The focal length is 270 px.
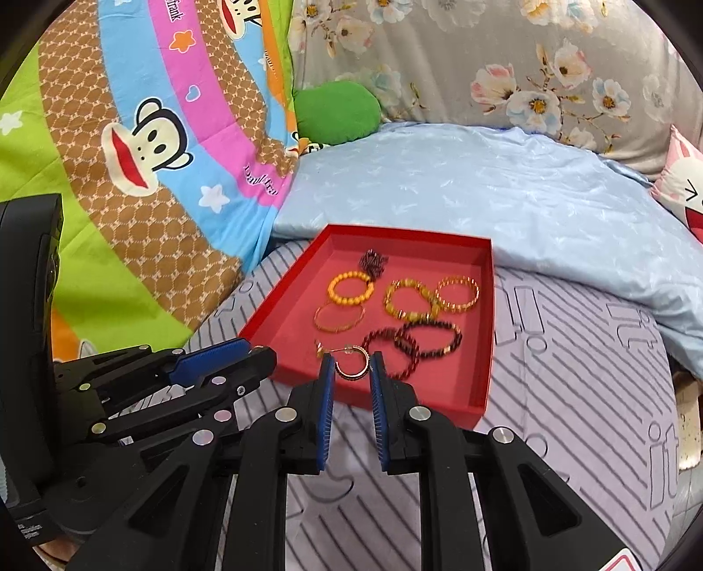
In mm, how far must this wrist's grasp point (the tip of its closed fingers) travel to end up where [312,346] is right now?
181

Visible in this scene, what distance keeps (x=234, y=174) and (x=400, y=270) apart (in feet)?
1.298

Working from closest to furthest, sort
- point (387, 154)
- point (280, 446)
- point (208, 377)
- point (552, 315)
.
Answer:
point (280, 446)
point (208, 377)
point (552, 315)
point (387, 154)

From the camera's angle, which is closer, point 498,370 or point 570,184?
point 498,370

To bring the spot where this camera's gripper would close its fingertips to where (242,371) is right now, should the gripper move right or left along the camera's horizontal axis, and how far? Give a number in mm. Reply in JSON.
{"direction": "left", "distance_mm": 57}

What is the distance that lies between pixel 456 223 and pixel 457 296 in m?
0.131

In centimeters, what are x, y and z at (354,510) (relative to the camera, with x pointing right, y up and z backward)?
(0.1, -17.3, -17.0)

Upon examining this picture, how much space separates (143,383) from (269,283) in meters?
0.298

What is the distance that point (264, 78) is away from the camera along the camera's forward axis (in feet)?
1.722

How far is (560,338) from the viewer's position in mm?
245

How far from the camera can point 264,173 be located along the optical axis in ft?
1.810

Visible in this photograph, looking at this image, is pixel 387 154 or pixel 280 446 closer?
pixel 280 446

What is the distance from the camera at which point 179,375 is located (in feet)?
0.394

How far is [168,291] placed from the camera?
375mm

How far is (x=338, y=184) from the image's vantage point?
1.794ft

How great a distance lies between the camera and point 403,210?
429 millimetres

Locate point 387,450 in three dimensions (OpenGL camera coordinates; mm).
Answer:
(10, -44, -67)

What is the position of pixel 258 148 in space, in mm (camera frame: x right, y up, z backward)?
(-229, 358, -563)

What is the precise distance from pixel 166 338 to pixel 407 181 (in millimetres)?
527

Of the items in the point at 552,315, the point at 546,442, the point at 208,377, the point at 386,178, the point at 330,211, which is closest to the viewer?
the point at 208,377

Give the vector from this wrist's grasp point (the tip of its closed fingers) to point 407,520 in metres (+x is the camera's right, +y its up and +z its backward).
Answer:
(0.042, -0.140, -0.028)

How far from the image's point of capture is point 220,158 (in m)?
0.467

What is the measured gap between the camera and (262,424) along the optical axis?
2.79 inches

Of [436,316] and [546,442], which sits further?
[436,316]

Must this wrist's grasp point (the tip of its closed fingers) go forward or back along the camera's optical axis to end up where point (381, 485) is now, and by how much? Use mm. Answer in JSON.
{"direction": "forward", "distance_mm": 54}

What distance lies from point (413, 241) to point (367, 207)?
123 millimetres

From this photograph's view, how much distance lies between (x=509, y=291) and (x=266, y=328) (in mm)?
306
